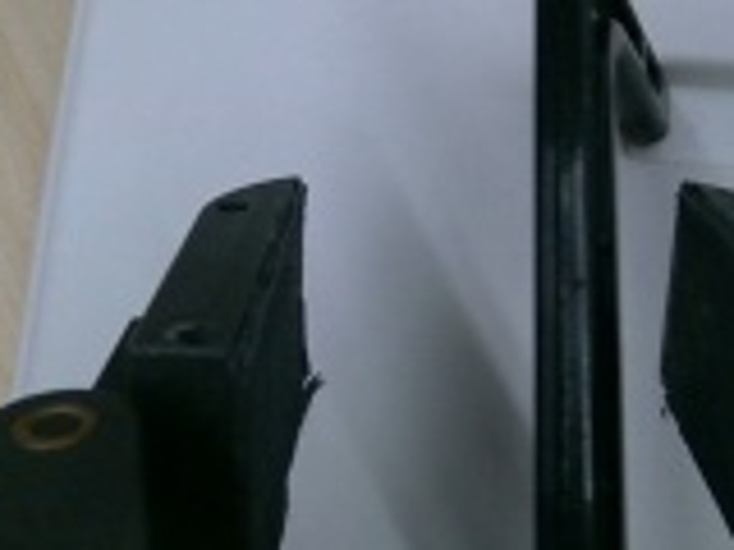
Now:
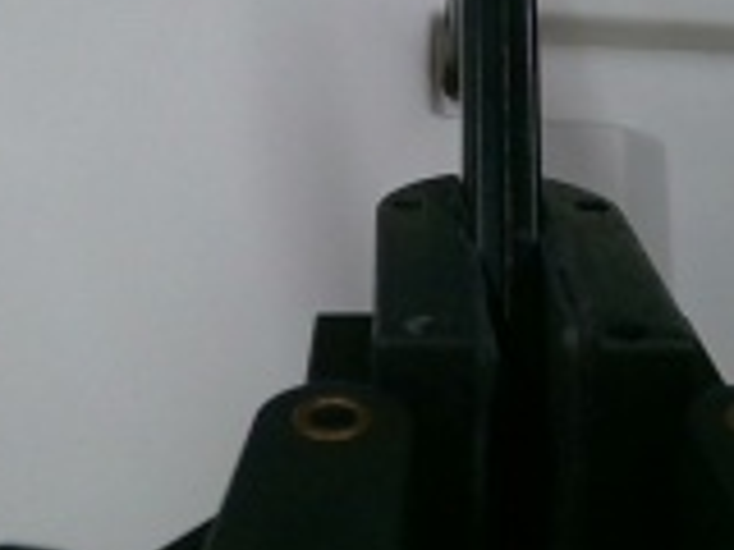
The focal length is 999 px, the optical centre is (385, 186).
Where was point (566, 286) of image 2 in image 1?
on the gripper
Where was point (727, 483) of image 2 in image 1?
on the gripper
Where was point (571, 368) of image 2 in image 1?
on the gripper
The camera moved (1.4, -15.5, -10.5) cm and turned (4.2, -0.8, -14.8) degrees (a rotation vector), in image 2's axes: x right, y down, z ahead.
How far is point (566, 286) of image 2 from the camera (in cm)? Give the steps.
Same point in image 1: it moves with the camera, so can't triangulate
Estimated depth ≈ 8.4 cm
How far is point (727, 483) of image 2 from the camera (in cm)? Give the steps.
Same point in image 1: it moves with the camera, so can't triangulate
Estimated depth ≈ 6.3 cm
